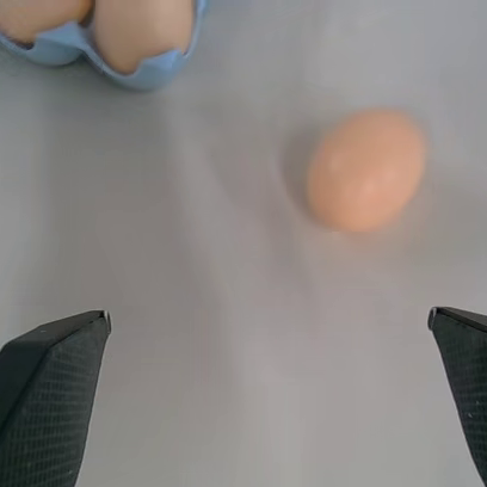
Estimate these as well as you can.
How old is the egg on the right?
Can't tell from the photo.
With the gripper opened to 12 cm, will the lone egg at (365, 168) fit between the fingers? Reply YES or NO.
YES
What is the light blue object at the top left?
It looks like part of an egg carton or tray.
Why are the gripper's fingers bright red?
They aren't red; they're black or dark grey.
